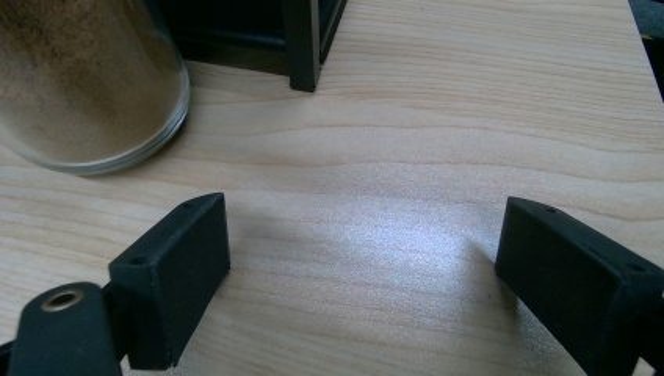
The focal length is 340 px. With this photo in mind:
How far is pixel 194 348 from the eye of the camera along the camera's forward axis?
0.053 m

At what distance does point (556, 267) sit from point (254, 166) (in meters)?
0.052

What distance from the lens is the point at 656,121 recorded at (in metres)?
0.068

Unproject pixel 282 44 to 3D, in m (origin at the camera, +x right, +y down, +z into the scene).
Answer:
(-0.010, -0.029, 0.068)

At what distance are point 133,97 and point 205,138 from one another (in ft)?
0.056

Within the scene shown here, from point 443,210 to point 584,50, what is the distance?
5.4 centimetres

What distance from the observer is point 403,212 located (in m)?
0.062

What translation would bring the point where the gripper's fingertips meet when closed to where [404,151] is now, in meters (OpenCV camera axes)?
(0.006, -0.014, -0.045)

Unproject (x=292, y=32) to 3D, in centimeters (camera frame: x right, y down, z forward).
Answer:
(-0.7, -2.8, 6.1)

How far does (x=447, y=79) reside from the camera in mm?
75

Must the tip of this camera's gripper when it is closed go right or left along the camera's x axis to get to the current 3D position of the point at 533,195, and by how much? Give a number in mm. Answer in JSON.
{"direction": "right", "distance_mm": 28}

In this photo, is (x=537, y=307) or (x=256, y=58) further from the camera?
(x=256, y=58)

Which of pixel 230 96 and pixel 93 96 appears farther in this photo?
pixel 230 96

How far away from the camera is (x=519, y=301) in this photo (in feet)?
0.178

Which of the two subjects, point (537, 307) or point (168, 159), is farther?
point (168, 159)

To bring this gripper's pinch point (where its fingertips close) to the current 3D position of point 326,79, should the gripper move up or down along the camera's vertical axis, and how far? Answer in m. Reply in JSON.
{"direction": "up", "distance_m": 0.031}

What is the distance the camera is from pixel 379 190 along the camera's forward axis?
6.4 centimetres

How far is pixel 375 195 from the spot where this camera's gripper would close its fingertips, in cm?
4.9

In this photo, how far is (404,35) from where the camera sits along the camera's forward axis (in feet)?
0.268

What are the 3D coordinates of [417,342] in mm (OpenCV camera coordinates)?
(13, 24, 52)

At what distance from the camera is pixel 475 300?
0.055 meters

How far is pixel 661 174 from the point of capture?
0.207 feet

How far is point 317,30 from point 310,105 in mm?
16

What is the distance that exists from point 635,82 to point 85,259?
115 millimetres

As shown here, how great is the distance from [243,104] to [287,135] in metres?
0.013
